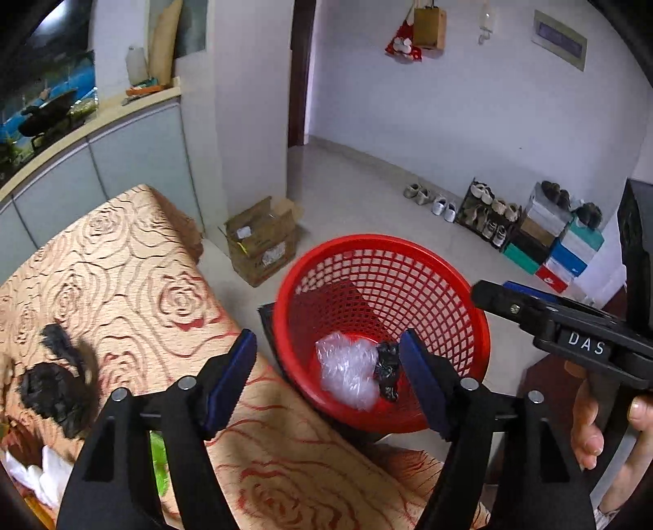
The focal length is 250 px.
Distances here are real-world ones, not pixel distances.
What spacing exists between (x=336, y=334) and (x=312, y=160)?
1.862 meters

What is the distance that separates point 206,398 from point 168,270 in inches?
7.48

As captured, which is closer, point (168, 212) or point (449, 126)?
point (168, 212)

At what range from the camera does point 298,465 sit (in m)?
0.123

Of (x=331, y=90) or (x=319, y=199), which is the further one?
(x=331, y=90)

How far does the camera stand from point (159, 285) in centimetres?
20.0

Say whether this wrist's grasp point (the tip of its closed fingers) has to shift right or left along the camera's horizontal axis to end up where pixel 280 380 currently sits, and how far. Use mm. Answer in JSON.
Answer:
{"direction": "left", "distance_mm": 31}

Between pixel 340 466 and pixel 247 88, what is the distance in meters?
0.914

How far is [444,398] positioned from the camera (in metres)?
0.069

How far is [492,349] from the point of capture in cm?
91.1

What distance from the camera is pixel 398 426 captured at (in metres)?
0.147

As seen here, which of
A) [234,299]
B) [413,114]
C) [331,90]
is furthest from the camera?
[331,90]

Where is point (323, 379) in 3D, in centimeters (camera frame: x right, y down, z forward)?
(-0.3, 13.2, 28.7)

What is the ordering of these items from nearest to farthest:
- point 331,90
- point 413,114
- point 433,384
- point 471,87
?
point 433,384
point 471,87
point 413,114
point 331,90

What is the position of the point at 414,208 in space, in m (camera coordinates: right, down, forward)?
(0.590, -0.416, 1.570)

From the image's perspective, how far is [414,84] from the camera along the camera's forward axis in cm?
130.7

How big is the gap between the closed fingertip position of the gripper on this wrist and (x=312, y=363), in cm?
19.8

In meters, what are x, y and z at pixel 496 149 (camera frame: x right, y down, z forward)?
(1.114, -0.795, 1.225)

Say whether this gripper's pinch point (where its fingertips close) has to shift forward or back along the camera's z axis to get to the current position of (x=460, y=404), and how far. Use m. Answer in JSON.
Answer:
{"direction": "back", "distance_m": 0.064}

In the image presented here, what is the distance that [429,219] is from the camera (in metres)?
1.508

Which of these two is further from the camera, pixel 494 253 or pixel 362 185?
pixel 362 185

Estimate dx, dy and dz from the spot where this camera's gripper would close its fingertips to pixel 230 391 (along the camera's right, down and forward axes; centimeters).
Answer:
(-3.5, 1.0, -5.0)

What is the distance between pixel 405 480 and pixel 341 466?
19.0 cm

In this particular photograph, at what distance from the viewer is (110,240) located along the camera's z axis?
9.12 inches

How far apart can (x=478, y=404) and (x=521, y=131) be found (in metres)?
1.772

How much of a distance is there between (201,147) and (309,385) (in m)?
0.914

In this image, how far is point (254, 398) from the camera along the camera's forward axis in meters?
0.150
